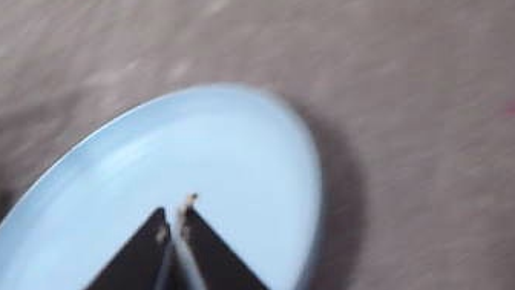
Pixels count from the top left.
The photo places the blue plate at (226, 143) at a depth of 346 millimeters.
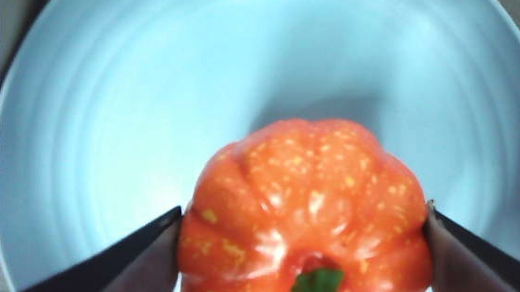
The photo places the plate at (214, 25) at a depth of 169 millimeters.
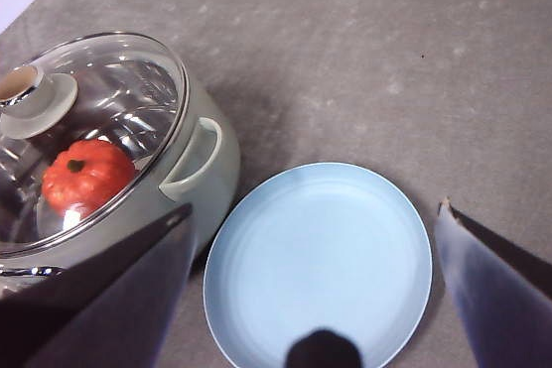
The photo places the blue plate at (323, 248) at a depth of 411 millimeters.
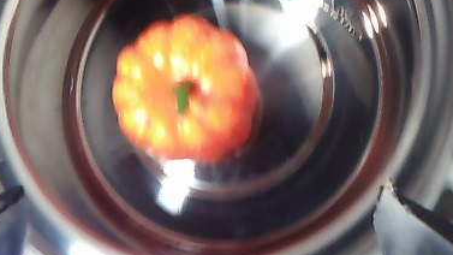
The photo places the small squat orange-red pumpkin at (184, 84) at a depth of 273 millimeters.
